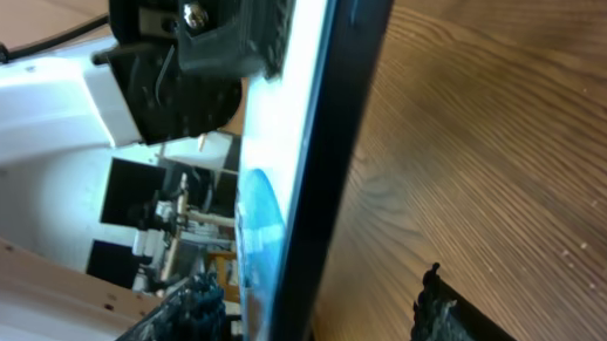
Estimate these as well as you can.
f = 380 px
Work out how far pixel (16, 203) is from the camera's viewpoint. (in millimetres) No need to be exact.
3833
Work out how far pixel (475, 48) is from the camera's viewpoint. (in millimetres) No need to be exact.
298
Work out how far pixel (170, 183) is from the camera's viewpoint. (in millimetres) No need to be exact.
3506
